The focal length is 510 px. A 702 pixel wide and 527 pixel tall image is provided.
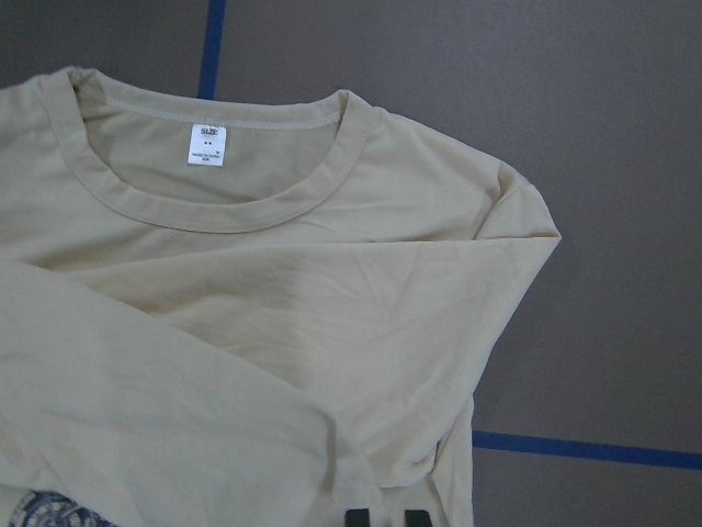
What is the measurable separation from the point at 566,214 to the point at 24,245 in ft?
1.09

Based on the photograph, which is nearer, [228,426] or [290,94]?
[228,426]

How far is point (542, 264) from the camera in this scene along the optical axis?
0.987 feet

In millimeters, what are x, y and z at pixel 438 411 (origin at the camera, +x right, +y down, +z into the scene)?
(50, 84, 297)

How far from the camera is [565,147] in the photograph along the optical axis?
12.67 inches

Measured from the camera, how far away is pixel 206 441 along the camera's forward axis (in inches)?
9.59

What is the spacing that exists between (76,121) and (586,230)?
12.61 inches

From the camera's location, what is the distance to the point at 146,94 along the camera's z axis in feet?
1.02

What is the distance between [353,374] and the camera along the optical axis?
30.9cm

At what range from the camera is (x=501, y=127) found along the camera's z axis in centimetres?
32.1

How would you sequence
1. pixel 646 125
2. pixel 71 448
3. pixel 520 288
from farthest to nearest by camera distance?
pixel 646 125
pixel 520 288
pixel 71 448

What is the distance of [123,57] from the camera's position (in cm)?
31.3

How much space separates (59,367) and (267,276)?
11.8 cm

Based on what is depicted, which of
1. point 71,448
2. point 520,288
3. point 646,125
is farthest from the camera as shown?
point 646,125

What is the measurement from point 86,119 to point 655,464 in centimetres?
40.9

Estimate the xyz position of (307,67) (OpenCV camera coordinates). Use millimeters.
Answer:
(-27, -124, 317)

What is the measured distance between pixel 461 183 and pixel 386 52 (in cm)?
9.5

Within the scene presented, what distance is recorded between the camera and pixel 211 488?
0.24 metres

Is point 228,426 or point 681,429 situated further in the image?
point 681,429

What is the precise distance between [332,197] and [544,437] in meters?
0.20

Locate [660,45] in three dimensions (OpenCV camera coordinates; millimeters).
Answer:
(199, -142, 327)

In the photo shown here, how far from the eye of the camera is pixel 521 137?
0.32 m

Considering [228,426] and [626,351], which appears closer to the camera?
[228,426]
